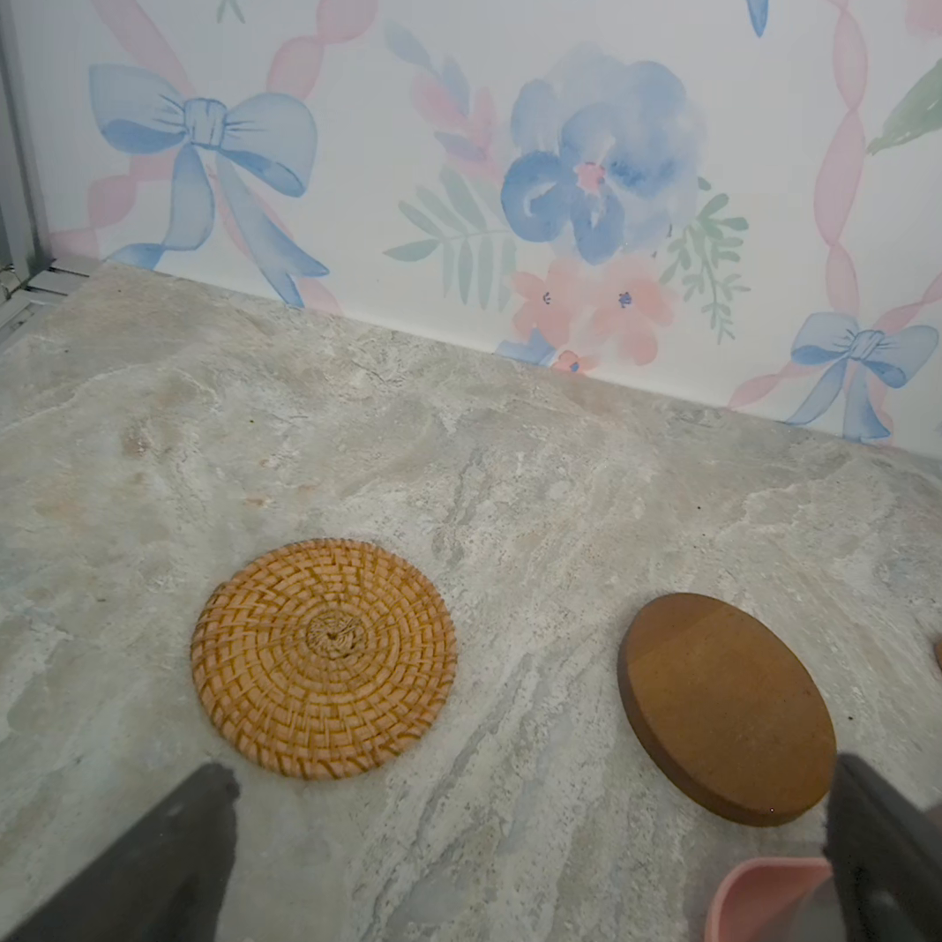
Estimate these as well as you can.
What's the range from the camera to the scratched wooden round seen at x=724, y=702?
1: 191 millimetres
2: 283 millimetres
3: 422 millimetres
2: 283 millimetres
If the hand keeps moving straight where it points, how far until the fingertips are level with the tan rattan coaster seen at x=325, y=644?
1: 132 millimetres
2: 288 millimetres
1: 132 millimetres
Which way to the tan rattan coaster seen at x=325, y=644 from the tool tip, left or right?
1: right
2: left
2: left
How far do I need to slide sideways to line up with the scratched wooden round seen at x=724, y=702?
1: left: 100 millimetres
2: right: 100 millimetres
2: right: 100 millimetres
